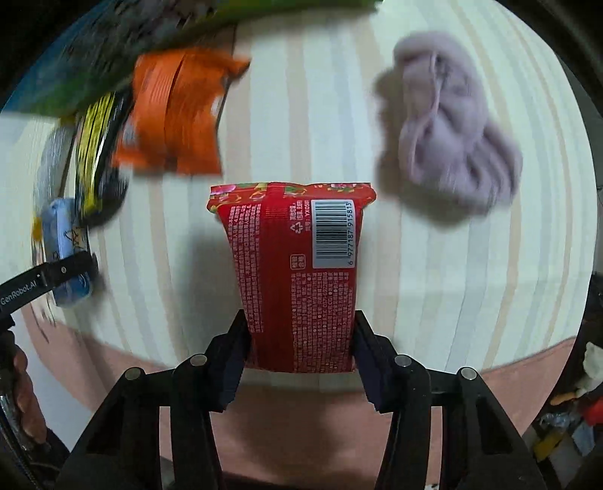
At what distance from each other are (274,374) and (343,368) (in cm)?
6.9

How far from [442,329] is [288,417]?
0.434 feet

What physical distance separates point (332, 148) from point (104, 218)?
0.189 meters

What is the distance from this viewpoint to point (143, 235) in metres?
0.141

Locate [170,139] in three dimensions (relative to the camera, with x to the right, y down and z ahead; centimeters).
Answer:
(-7.7, -6.8, 11.0)

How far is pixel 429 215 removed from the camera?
113 millimetres

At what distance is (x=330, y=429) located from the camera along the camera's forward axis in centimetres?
14.9

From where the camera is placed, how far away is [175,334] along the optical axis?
0.152 metres

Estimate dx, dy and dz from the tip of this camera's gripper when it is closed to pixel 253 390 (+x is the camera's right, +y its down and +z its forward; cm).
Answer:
(-3.6, 6.5, 2.2)

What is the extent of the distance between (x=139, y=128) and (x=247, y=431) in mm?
247

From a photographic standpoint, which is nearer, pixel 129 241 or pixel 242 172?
pixel 242 172

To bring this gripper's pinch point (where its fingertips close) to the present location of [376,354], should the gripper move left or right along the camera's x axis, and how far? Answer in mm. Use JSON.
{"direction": "right", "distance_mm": 26}

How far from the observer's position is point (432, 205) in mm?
112

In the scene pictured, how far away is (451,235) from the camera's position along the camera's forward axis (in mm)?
113

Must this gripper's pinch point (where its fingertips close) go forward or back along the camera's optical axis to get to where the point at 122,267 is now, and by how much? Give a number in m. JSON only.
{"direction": "forward", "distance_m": 0.021}

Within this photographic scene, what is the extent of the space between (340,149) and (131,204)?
5.97 inches

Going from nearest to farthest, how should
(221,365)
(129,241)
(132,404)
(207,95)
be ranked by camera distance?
(132,404)
(221,365)
(207,95)
(129,241)

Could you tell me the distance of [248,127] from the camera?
0.389 feet

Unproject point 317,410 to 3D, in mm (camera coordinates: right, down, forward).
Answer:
(13, 117, 147)

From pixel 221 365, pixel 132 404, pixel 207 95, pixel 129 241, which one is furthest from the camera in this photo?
pixel 129 241

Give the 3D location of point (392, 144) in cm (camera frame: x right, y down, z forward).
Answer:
(5.0, -6.0, 11.0)

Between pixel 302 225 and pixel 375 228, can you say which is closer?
pixel 302 225

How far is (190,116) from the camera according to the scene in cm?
10.8

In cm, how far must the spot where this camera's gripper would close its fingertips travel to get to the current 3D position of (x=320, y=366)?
3.8

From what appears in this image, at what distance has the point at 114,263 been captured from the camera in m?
0.151

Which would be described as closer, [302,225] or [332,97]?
[302,225]

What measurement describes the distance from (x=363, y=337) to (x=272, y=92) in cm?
13.7
